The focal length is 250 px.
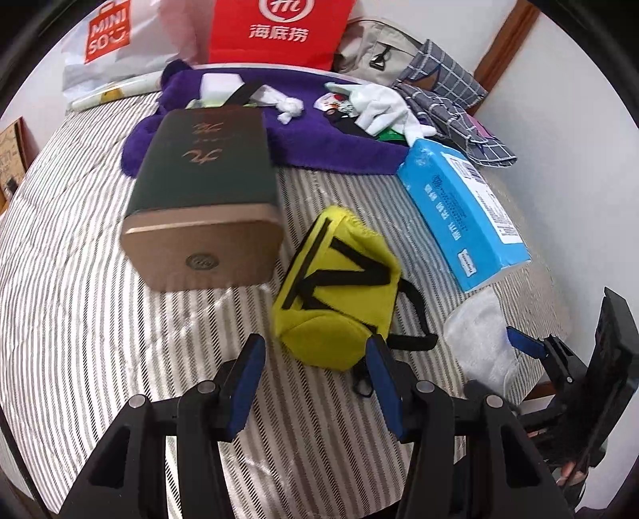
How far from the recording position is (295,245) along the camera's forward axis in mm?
177

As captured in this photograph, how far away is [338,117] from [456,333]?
0.282 meters

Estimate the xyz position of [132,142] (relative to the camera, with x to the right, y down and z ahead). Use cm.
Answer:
(-15.7, -11.5, 14.2)

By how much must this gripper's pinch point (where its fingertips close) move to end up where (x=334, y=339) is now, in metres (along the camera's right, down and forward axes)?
(0.010, -0.001, 0.000)

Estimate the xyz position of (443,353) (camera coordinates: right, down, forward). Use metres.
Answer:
(0.103, 0.061, 0.172)

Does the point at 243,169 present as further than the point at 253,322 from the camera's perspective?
No

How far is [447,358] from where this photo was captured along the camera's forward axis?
0.171 metres

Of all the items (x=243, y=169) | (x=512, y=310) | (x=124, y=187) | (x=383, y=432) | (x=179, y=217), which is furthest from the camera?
(x=512, y=310)

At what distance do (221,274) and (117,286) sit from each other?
81 millimetres

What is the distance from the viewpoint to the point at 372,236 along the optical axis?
17.0 cm

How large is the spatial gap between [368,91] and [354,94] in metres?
0.020

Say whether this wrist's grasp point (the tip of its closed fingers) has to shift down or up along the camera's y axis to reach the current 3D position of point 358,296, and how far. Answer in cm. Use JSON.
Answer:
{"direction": "up", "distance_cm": 2.2}

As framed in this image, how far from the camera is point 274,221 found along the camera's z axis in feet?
0.347

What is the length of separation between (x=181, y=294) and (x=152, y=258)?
1.62 inches

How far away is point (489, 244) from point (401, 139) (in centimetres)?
19.4

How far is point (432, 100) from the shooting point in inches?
12.24

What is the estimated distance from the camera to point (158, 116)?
0.516ft

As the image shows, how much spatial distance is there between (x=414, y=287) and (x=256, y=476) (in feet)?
0.566

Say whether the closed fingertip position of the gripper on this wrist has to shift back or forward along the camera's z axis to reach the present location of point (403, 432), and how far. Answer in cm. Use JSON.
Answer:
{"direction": "back", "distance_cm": 6.9}

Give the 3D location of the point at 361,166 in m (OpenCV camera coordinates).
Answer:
(0.046, -0.111, 0.227)

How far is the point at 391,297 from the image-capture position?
0.544ft

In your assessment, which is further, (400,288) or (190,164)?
(400,288)

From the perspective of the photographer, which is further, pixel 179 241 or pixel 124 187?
pixel 124 187

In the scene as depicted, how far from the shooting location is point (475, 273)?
18.1 cm

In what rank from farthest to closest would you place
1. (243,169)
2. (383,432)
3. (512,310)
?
(512,310) → (383,432) → (243,169)

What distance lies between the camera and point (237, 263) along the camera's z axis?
0.410ft

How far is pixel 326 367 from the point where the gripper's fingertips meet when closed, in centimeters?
2.5
